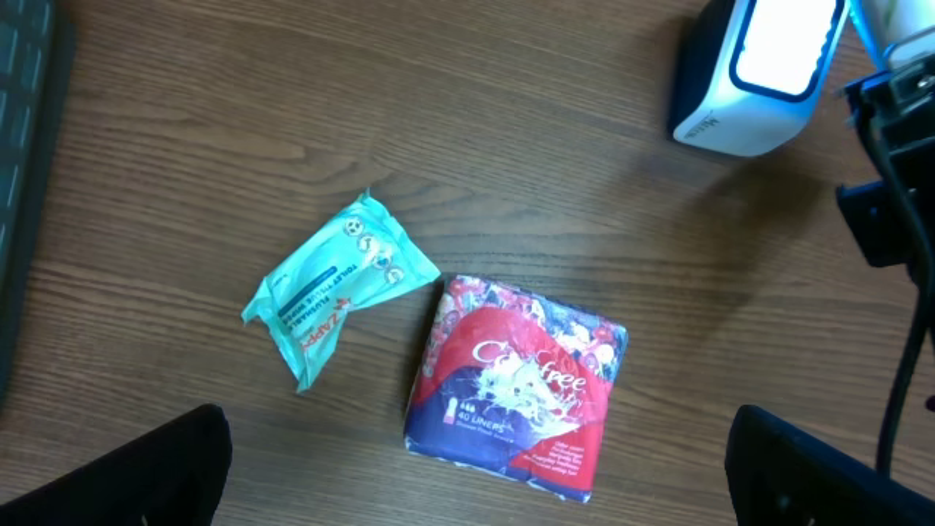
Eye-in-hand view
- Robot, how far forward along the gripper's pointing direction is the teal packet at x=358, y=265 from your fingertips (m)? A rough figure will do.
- The teal packet at x=358, y=265: 0.22 m.
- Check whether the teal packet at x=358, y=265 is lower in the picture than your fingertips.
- No.
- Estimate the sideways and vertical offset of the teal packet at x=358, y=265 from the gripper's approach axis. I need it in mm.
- Go 76 mm to the left and 73 mm down.
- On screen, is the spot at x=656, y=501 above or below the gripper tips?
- In the picture, the spot at x=656, y=501 is below the gripper tips.
